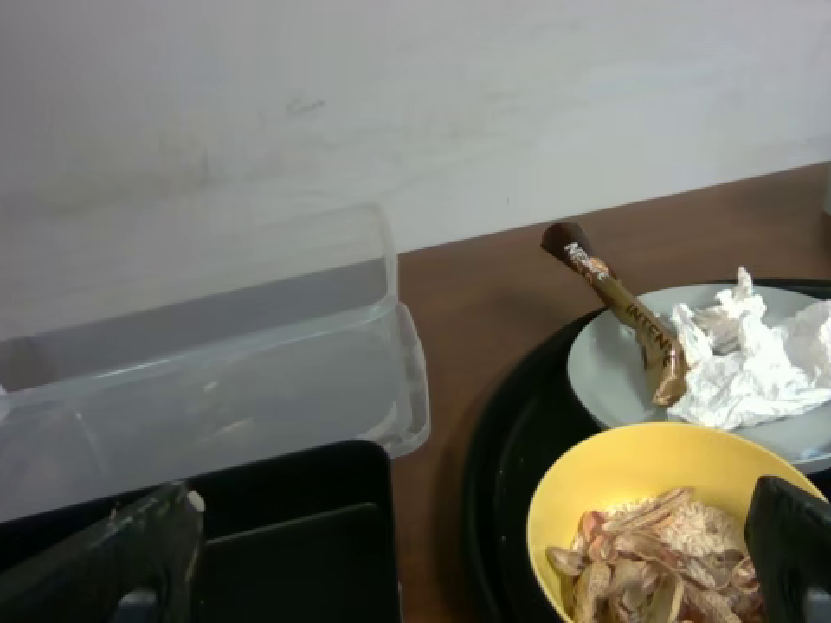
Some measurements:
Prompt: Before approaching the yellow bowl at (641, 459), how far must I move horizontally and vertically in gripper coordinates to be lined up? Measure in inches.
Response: right by 3.1 in / down by 4.4 in

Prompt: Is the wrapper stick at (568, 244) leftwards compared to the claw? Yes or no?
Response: no

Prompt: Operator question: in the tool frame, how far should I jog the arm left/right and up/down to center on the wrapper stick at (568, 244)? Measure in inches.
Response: right by 2.7 in / down by 2.7 in

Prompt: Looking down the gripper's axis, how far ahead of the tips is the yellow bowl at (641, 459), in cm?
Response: 14.3 cm

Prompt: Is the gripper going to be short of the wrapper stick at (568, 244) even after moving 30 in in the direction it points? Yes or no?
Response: no

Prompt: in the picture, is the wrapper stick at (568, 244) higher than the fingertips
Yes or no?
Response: yes

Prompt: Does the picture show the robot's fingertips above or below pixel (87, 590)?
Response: above

